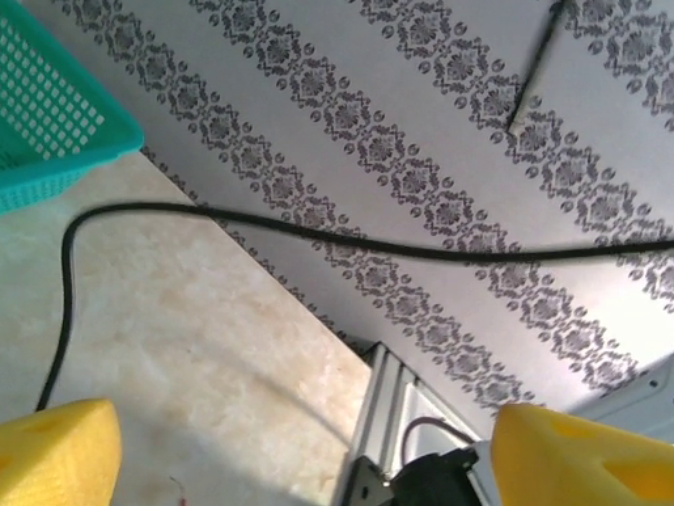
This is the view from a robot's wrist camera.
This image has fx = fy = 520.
Q1. Farther one, the spot at pixel <110, 127> or the spot at pixel <512, 328>?
A1. spot at pixel <512, 328>

Q2. Say the depth of the spot at pixel <270, 177>. Measure in centimeters. Leave out the unit.
A2. 70.6

Q3. What distance separates the spot at pixel <333, 42> from the camera, in centimeters? Leave out the unit.
A3. 62.0

Q4. Give me the depth of the spot at pixel <287, 333>. Measure in centimeters. Leave out the unit.
A4. 62.2

Q5. Distance of the spot at pixel <554, 281> from the lens, in centimeters? Leave out the unit.
A5. 67.4

Q6. More than 150 cm between the camera and the spot at pixel <363, 375>? Return a boolean.
A6. false

